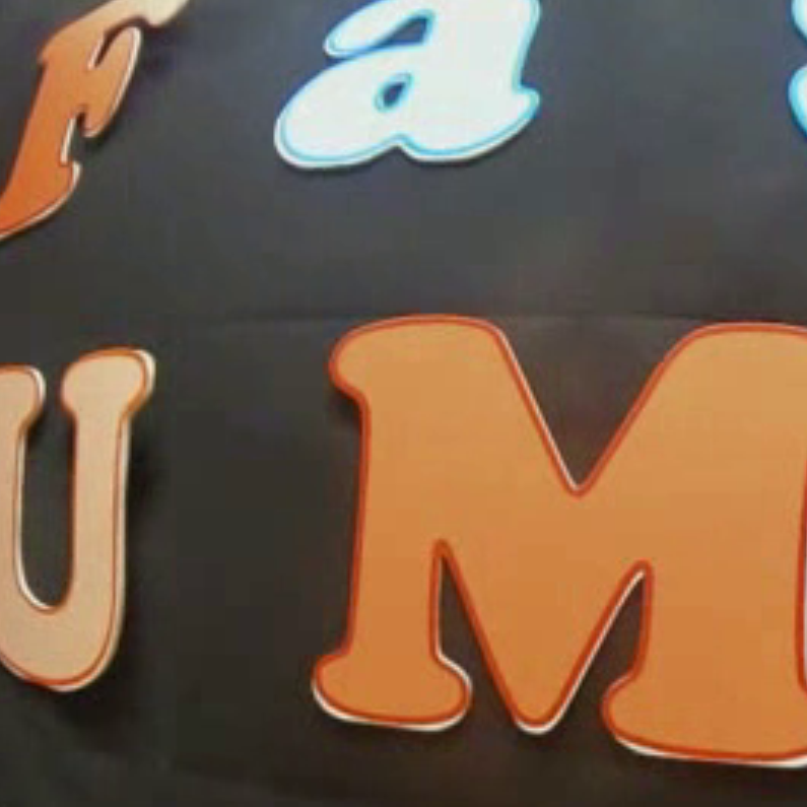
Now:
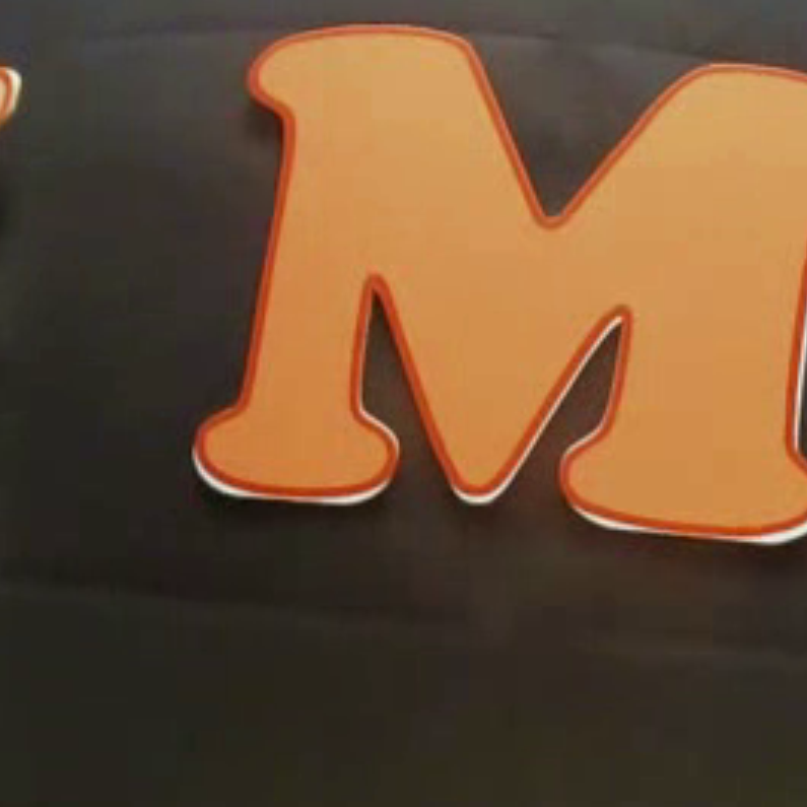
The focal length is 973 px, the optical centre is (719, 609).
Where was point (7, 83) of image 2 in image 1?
[145, 366]
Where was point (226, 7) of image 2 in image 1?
[311, 294]
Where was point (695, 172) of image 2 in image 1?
[695, 434]
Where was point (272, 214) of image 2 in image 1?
[358, 488]
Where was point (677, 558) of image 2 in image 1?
[712, 779]
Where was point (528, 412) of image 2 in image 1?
[572, 656]
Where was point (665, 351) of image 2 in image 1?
[682, 600]
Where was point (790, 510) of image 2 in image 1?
out of view
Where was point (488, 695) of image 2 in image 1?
out of view
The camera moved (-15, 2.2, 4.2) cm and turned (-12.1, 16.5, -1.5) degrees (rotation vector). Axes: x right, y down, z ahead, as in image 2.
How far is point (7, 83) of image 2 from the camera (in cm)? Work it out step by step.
In image 1: (145, 366)
Lens distortion: too large to triangulate
Depth by eye ≈ 37.3 cm
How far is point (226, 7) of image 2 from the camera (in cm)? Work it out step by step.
In image 1: (311, 294)
Lens distortion: too large to triangulate
Depth by eye ≈ 39.2 cm
